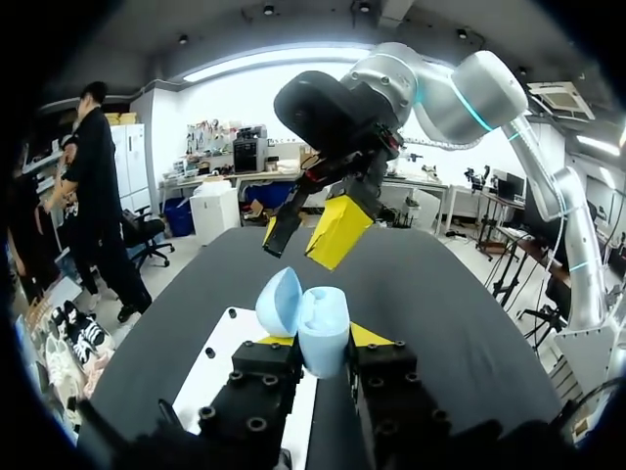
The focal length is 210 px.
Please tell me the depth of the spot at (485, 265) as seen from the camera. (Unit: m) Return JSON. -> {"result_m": 1.9}
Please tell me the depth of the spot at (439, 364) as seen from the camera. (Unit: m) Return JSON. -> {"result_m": 0.2}
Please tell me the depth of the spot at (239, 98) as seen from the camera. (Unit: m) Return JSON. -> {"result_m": 2.4}
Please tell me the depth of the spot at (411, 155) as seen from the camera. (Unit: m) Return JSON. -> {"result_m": 2.3}
